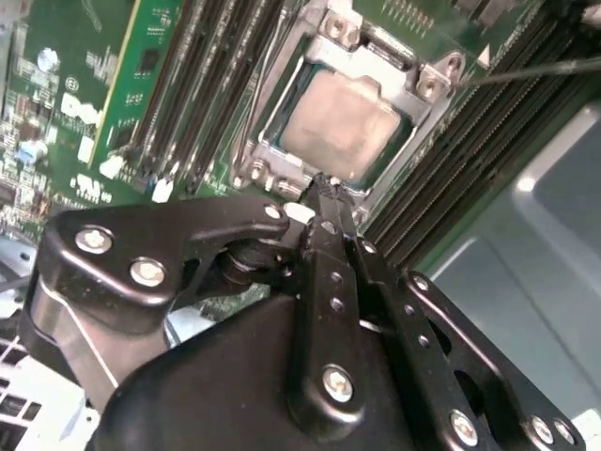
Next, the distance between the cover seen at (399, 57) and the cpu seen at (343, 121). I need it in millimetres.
about 34 millimetres
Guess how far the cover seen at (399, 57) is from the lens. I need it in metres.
about 0.151 metres
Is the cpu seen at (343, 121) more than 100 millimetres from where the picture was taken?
yep
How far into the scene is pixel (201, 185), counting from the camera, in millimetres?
about 185 millimetres
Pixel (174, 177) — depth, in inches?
about 6.8 inches
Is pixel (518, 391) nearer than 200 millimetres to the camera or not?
yep
